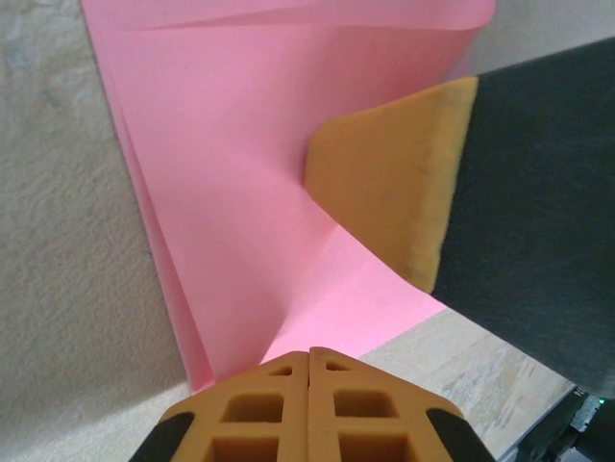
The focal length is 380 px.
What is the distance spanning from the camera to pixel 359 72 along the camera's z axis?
3.56 inches

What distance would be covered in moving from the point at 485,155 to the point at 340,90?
0.044 m

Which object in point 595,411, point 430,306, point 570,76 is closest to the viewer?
point 570,76

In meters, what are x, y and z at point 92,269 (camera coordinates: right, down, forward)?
(-0.041, 0.008, 0.072)

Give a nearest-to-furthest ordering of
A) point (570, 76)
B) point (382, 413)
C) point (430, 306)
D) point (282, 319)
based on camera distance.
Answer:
1. point (570, 76)
2. point (382, 413)
3. point (282, 319)
4. point (430, 306)

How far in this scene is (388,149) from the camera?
0.066 meters

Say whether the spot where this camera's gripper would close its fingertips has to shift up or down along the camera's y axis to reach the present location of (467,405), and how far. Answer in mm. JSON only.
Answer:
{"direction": "down", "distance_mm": 65}

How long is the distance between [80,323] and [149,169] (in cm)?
3.4

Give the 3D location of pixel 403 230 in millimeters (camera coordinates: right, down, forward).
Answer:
(17, 0, 64)

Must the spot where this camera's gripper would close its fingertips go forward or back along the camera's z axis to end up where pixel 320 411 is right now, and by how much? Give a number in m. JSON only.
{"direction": "back", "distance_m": 0.031}

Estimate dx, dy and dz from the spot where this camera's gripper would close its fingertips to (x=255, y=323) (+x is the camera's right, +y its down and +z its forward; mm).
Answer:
(-14, -9, 6)

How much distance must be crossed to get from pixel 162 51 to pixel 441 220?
0.056 meters

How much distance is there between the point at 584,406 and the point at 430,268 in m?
0.394

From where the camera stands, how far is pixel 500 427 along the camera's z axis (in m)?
0.260

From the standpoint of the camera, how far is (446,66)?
4.17 inches

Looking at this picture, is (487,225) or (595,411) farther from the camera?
(595,411)

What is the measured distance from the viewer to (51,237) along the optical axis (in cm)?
6.6

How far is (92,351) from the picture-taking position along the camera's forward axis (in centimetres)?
7.8

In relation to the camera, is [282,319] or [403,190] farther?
[282,319]

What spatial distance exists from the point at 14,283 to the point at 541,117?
0.090 metres

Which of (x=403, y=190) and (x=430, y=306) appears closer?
(x=403, y=190)

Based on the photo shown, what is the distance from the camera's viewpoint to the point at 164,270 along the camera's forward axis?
81mm

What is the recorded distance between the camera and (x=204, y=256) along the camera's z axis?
0.085 metres

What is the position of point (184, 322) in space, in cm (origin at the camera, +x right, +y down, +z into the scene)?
(-2.8, 2.2, 8.8)

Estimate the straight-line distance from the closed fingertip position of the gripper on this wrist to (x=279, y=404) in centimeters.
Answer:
2.3

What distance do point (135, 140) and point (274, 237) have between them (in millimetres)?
39

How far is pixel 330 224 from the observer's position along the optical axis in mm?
102
